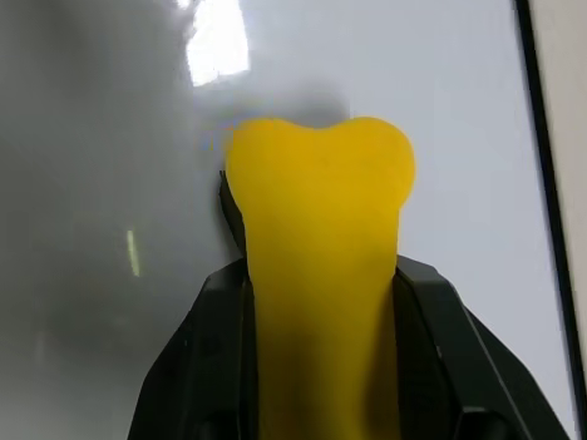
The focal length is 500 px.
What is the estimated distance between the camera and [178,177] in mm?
103

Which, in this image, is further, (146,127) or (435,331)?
(146,127)

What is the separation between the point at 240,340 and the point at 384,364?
0.028 m

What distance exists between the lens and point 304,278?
82 mm

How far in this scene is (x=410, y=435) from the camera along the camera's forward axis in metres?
0.078

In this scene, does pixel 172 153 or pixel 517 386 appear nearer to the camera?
pixel 517 386

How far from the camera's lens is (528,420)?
0.203 ft

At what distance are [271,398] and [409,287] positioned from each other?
2.9 cm

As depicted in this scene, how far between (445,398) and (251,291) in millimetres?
34

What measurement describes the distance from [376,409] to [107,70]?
3.19 inches

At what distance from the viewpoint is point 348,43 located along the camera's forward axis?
10.8cm

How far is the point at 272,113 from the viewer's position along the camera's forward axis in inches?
4.20

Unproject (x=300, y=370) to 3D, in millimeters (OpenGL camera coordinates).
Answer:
(1, -25, -82)

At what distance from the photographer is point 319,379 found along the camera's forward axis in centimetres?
8.2

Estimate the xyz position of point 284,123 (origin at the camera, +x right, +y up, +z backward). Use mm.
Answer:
(-2, 17, -87)

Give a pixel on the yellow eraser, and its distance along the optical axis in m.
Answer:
(320, 217), 0.084 m

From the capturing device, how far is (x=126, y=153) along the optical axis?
10.0cm

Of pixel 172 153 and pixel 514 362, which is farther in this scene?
pixel 172 153
